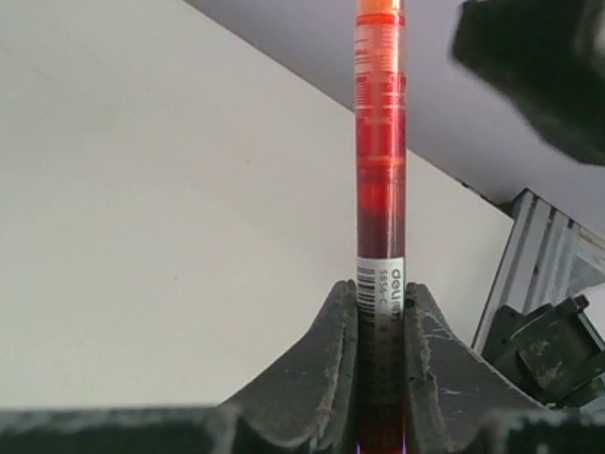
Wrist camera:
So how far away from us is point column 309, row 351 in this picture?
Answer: Depth: 10.1 cm.
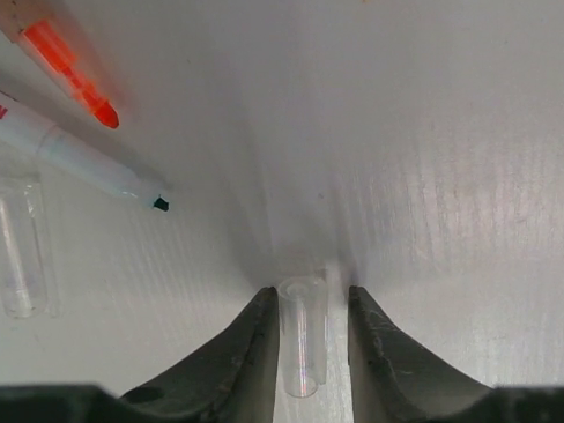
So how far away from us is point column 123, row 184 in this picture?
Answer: Depth: 12.9 cm.
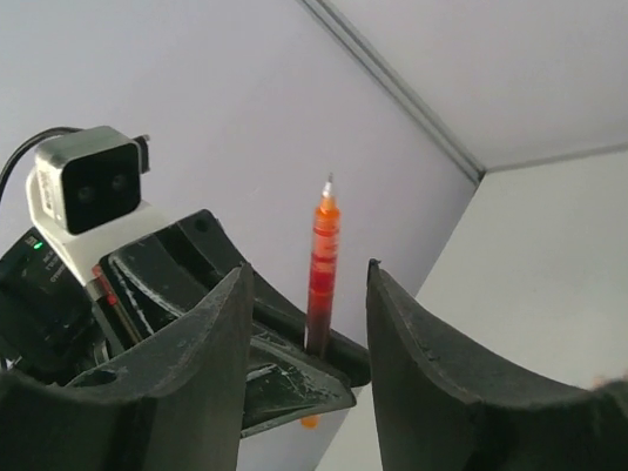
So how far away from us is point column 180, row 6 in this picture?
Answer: Depth: 78.4 cm.
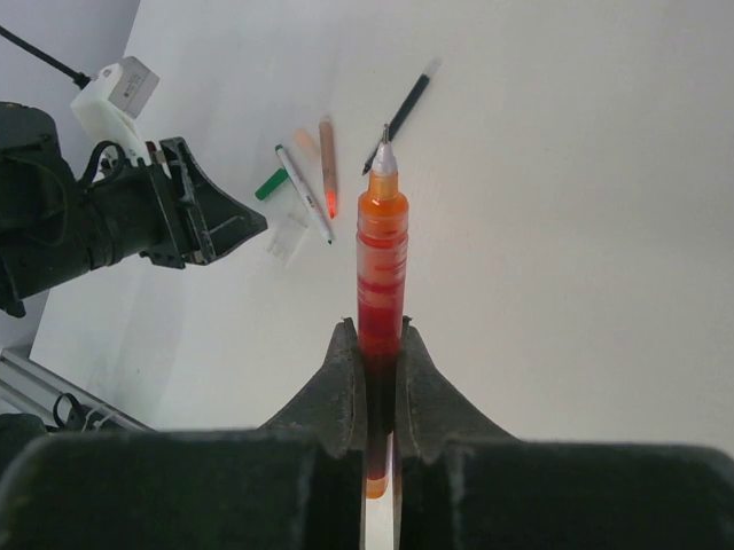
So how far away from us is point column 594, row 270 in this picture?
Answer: Depth: 34.1 cm.
